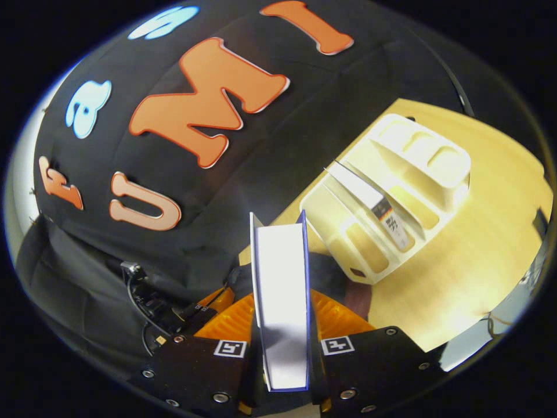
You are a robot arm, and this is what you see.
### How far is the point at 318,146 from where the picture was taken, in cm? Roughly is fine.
57

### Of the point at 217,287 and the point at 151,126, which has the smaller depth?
point at 151,126

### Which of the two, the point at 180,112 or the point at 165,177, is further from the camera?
point at 165,177

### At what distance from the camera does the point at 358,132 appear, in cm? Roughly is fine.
58

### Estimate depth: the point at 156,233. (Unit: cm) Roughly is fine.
60

